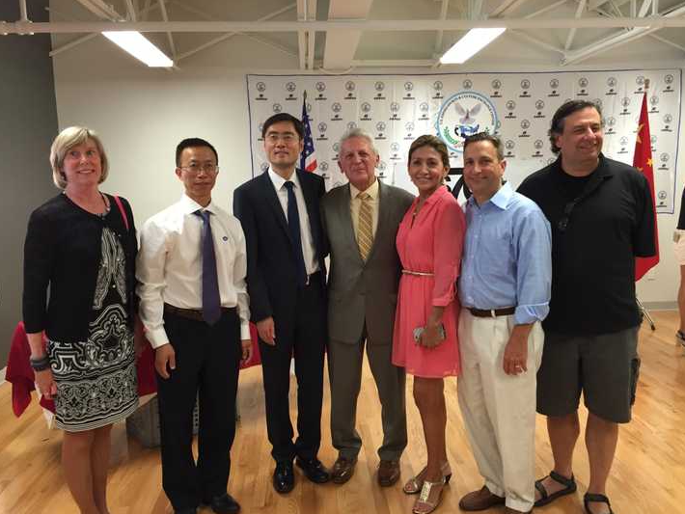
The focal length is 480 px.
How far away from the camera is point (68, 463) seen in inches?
76.7

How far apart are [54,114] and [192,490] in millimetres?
5049

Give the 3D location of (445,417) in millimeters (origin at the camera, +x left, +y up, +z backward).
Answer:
(-514, -801, -2390)

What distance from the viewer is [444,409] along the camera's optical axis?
7.85ft

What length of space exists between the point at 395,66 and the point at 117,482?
5.17 metres

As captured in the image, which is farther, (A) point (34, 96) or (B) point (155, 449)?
(A) point (34, 96)

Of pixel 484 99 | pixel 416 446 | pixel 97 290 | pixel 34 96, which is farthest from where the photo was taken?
pixel 484 99

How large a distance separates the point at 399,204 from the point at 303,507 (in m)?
1.63

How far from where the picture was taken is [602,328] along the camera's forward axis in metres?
2.10

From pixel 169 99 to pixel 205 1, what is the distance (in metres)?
1.23

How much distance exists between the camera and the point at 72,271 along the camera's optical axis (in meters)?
1.83

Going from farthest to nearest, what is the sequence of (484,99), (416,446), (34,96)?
(484,99) → (34,96) → (416,446)

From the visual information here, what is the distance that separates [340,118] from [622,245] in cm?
435

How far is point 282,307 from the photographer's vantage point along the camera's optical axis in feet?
7.98

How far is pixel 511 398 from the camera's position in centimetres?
211

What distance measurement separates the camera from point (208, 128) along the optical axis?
5822 mm

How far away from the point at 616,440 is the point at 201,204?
2.22 meters

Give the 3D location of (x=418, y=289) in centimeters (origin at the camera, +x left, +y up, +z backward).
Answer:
(-36, -15, -226)

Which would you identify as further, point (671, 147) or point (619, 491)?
point (671, 147)

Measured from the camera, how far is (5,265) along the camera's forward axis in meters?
4.41

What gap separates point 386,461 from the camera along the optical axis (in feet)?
8.67

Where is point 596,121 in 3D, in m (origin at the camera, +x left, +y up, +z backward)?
(-1.09, 0.58, -2.05)

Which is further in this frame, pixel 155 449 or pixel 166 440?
pixel 155 449
